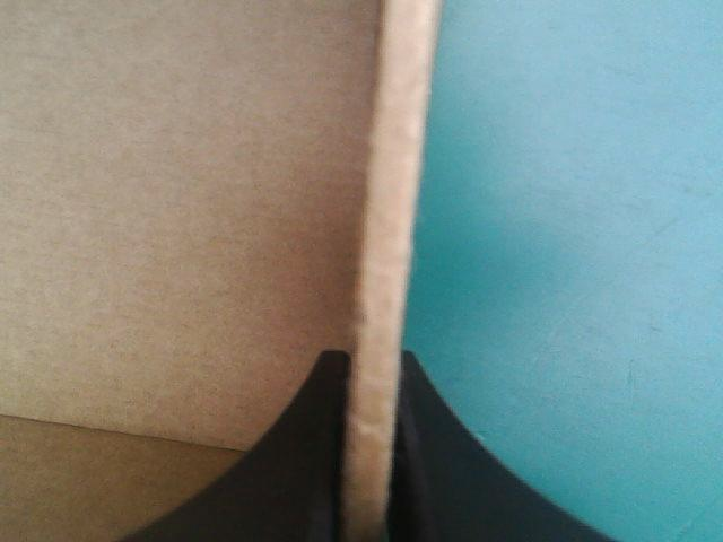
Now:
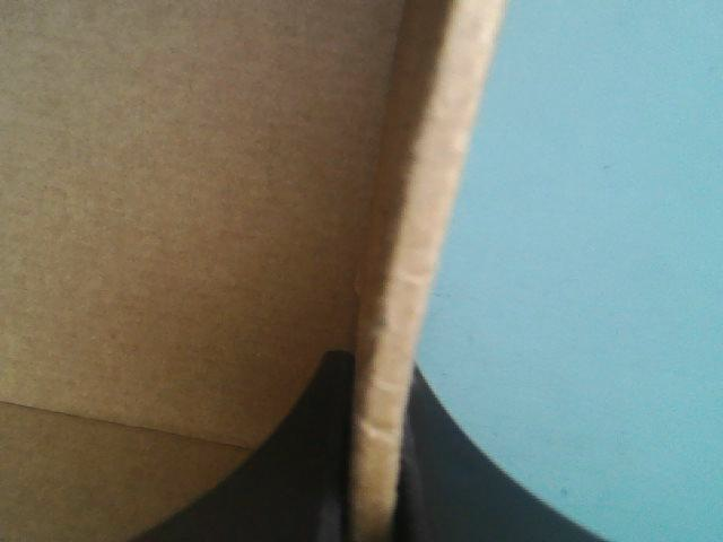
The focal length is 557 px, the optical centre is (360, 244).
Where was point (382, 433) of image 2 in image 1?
moved
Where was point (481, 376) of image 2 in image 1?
[678, 329]
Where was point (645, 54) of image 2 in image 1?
out of view
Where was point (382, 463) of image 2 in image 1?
moved
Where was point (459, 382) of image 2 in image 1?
[632, 332]
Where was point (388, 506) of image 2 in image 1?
moved
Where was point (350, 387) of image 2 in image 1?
on the gripper
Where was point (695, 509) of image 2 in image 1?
out of view
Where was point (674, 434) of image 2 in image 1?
out of view
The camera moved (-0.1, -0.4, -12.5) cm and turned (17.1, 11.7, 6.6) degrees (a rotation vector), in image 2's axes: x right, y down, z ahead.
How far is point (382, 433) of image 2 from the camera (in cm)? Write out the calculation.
Match in image 1: it moved, so can't triangulate
Depth ≈ 7.7 cm
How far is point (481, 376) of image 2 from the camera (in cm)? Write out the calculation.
Match in image 1: (678, 329)
Lens distortion: small
Corrected for the turn = (678, 329) rotated by (-17.1, -11.7, -6.6) degrees = (576, 464)
Parallax in x = 576 - 481 = 95 px
Pixels from centre = 576 - 360 = 216 px
Depth = (focal length * move right - pixels from centre * move ahead) / parallax = (557 * (-0.1) - 216 * (-12.5)) / 95 = (-55.7 - (-2700)) / 95 = 2644.3 / 95 = 27.8 cm
